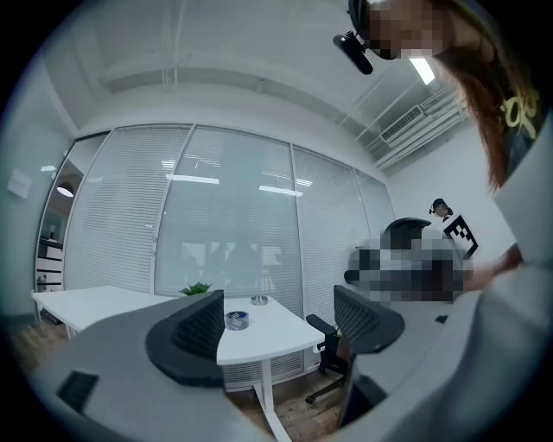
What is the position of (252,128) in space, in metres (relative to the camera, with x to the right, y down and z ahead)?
(-0.291, -1.053, 1.270)

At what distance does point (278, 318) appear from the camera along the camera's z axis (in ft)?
1.586

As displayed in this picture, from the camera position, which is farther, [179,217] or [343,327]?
[179,217]

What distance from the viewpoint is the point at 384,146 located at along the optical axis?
82.86 inches

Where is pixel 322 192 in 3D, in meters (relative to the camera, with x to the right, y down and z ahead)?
(0.480, -0.319, 1.355)

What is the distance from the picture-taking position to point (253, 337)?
33.9 centimetres

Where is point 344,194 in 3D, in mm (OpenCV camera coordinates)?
(809, -329, 1486)

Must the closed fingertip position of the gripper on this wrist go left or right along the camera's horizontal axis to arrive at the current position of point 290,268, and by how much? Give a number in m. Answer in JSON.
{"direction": "right", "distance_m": 0.088}

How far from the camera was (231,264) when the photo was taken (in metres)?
0.845

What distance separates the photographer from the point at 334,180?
58.96 inches

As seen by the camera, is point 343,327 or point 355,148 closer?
point 343,327

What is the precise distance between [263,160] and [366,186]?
164.7cm

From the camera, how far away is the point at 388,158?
196.1cm

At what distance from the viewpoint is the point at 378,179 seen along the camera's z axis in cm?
205.0

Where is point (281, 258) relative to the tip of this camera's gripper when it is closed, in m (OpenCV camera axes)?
(0.013, 0.236, 0.875)

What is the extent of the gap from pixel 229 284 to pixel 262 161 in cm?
109.7

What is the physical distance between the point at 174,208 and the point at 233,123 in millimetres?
1097

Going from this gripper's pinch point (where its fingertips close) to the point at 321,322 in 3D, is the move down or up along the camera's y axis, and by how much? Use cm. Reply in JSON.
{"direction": "down", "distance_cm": 55.1}

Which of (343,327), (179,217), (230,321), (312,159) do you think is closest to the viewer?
(343,327)

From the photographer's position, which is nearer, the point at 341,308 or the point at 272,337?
the point at 341,308

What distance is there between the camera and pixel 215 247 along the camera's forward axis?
83.6 centimetres

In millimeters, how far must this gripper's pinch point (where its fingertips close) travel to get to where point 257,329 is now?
453

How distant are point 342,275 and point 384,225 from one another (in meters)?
1.232

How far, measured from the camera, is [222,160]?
1.033m

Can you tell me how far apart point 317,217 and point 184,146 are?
4.621 ft

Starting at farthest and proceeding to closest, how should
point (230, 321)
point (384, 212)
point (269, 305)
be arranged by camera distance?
point (384, 212) → point (269, 305) → point (230, 321)

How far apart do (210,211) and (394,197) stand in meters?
3.080
